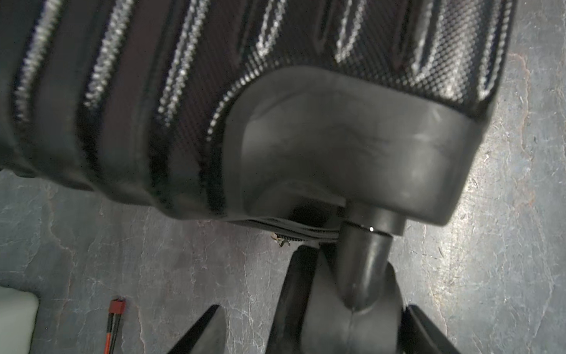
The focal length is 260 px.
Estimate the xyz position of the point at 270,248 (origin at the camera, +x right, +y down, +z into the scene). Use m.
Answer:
(-0.011, 0.071, 0.275)

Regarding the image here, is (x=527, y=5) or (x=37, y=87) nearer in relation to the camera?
(x=37, y=87)

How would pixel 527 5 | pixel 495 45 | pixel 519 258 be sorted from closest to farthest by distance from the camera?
1. pixel 495 45
2. pixel 519 258
3. pixel 527 5

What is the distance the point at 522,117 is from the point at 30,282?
1.829 feet

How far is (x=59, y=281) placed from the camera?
0.310 meters

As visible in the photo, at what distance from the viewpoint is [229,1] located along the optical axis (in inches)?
2.58

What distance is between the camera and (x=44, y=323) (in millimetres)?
307

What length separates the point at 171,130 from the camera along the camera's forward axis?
0.068m

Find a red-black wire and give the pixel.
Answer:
(107, 346)

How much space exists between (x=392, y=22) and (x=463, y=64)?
20 millimetres

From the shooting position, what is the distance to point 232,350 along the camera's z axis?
27.1 centimetres

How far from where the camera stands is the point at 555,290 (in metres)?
0.225

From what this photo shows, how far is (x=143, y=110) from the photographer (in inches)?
2.69

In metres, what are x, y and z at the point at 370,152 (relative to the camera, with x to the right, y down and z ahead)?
(0.022, -0.006, 0.063)

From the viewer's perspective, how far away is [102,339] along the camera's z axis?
0.295 metres

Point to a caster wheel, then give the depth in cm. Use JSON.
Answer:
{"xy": [351, 334], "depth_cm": 7.4}

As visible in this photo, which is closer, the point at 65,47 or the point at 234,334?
the point at 65,47

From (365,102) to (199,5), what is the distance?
4.7 cm

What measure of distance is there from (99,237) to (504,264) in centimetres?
42.8
